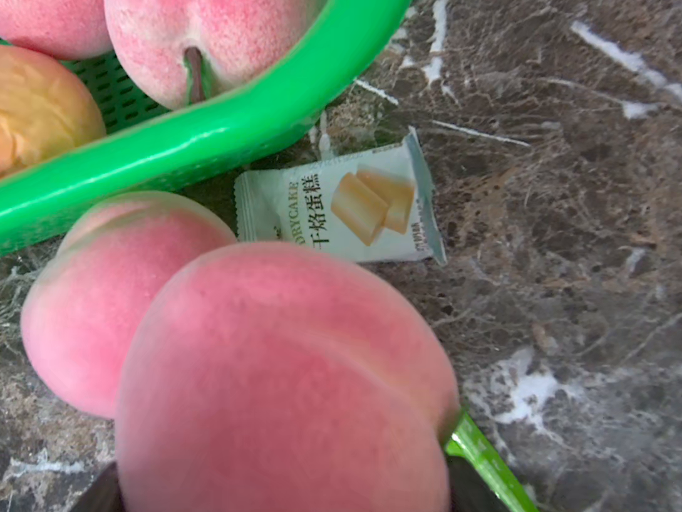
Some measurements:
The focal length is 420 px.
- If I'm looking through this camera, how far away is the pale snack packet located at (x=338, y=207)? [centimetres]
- 17.4 centimeters
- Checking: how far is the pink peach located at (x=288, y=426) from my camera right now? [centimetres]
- 6.7 centimeters
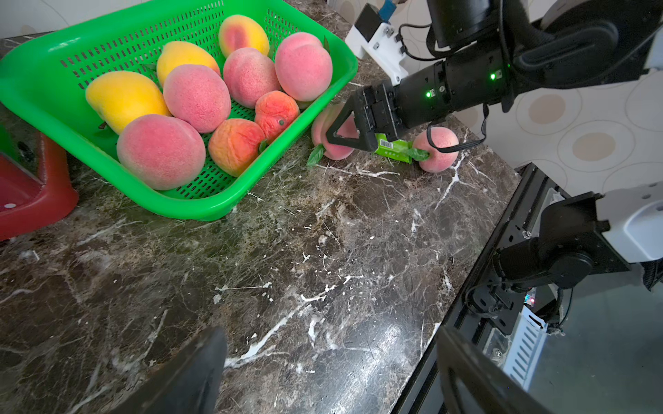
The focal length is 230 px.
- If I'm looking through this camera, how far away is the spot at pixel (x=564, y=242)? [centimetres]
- 27.9 centimeters
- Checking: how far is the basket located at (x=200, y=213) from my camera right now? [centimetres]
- 20.8 centimeters
